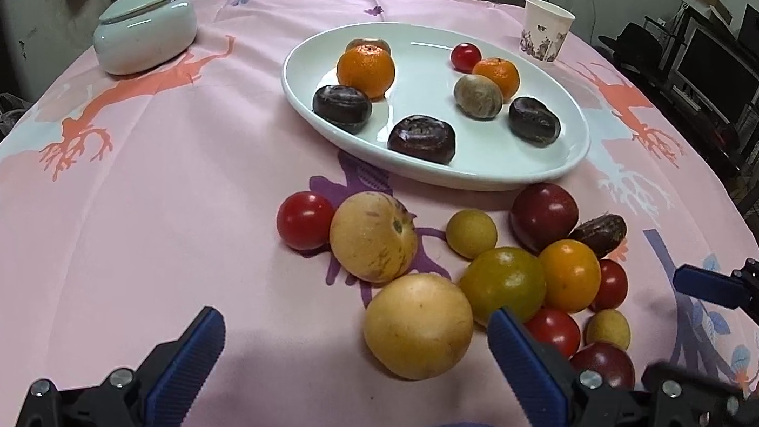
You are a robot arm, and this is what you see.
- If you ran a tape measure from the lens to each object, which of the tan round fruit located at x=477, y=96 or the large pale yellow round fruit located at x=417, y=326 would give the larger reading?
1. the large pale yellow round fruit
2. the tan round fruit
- 2. the tan round fruit
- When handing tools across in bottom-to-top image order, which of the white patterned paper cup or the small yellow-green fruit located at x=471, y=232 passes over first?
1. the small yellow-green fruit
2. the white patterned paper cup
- 1. the small yellow-green fruit
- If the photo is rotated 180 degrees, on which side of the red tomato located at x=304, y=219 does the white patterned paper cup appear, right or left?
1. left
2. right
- 1. left
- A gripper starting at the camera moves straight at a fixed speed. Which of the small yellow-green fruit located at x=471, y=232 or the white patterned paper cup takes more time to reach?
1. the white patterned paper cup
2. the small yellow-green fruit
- 1. the white patterned paper cup
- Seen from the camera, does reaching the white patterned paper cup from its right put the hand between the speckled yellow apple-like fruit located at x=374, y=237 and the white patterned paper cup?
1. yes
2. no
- 2. no
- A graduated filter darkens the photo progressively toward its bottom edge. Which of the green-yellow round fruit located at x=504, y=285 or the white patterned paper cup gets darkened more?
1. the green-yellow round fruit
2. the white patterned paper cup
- 1. the green-yellow round fruit
